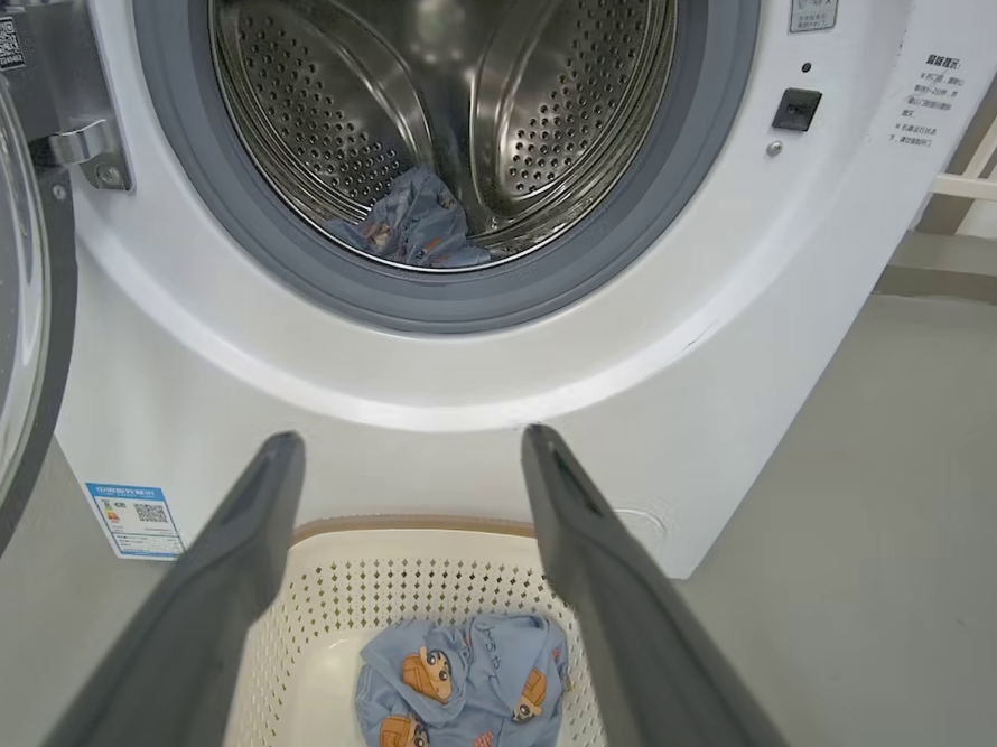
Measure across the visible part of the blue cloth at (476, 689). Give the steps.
Actual span: about 16.2 cm
Opposite edges: (356, 689), (564, 689)
Apparent span = 564 - 356 = 208 px
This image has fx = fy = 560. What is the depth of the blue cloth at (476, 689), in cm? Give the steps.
Distance from the camera = focal length * actual span / apparent span = 560 * 16.2 / 208 = 43.6 cm
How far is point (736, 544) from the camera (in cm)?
59.9
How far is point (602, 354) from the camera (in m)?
0.396
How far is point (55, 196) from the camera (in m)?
0.269
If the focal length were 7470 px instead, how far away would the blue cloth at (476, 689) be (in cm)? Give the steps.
Distance from the camera = focal length * actual span / apparent span = 7470 * 16.2 / 208 = 581.8 cm
